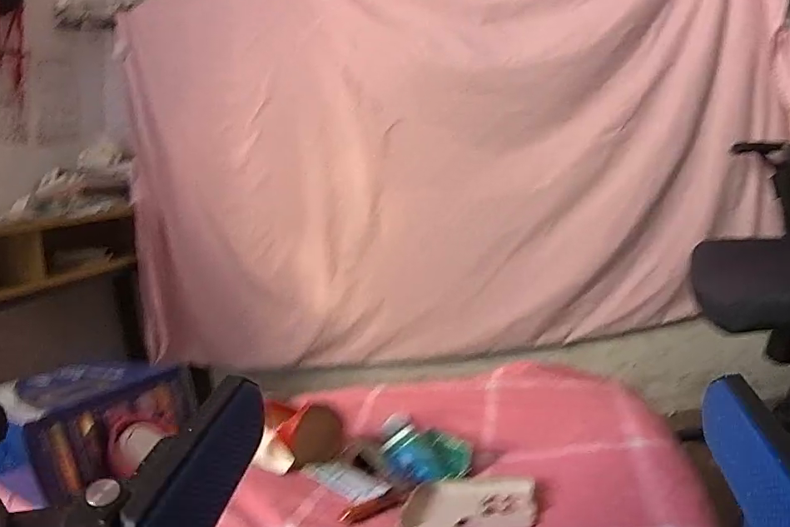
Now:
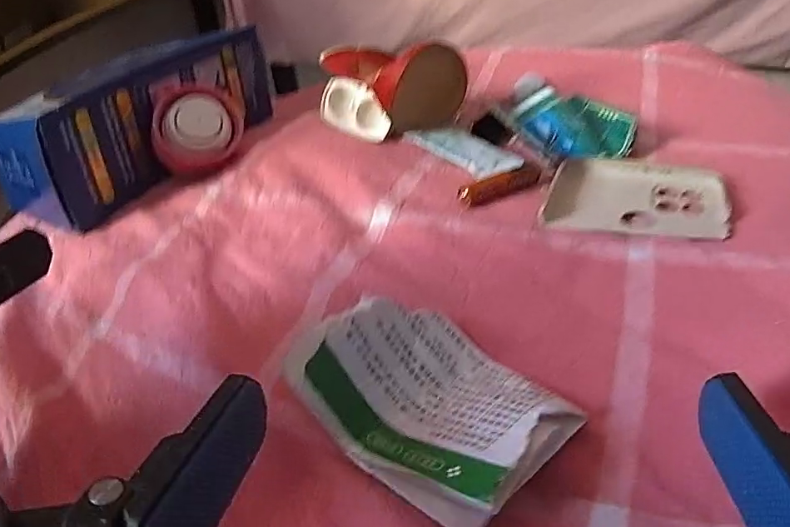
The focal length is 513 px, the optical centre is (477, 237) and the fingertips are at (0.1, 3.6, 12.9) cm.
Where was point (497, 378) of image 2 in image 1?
out of view
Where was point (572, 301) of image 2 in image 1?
out of view
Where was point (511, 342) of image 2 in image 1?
out of view
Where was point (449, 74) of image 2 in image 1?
[332, 425]
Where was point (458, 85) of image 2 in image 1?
[339, 432]
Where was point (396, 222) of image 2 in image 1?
out of view
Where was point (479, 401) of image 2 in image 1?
out of view
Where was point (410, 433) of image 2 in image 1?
out of view
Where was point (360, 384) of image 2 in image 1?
out of view
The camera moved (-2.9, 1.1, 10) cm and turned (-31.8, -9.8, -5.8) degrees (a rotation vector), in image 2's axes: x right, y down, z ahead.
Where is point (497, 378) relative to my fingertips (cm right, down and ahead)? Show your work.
Match in image 1: out of view, so can't triangulate
Depth by eye ~ 13.4 cm
Right of the camera = (x - centre x) * depth / focal length = (497 - 477) * 13.4 / 513 = 0.5 cm
Down from the camera = (y - centre y) * depth / focal length = (378 - 237) * 13.4 / 513 = 3.7 cm
Offset = (right, down, depth) - fingertips = (0.5, 3.7, 13.4) - (0.1, 3.6, 12.9) = (0.4, 0.1, 0.5) cm
If I closed now, would that point be between the fingertips? yes
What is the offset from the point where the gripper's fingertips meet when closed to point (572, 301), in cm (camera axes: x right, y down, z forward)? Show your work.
Match in image 1: out of view, so can't triangulate
Depth by eye ~ 15.9 cm
Right of the camera = (x - centre x) * depth / focal length = (572 - 477) * 15.9 / 513 = 2.9 cm
Down from the camera = (y - centre y) * depth / focal length = (301 - 237) * 15.9 / 513 = 2.0 cm
Offset = (right, down, depth) - fingertips = (2.9, 2.0, 15.9) - (0.1, 3.6, 12.9) = (2.8, -1.6, 3.0) cm
If I closed now, would that point be between the fingertips? no
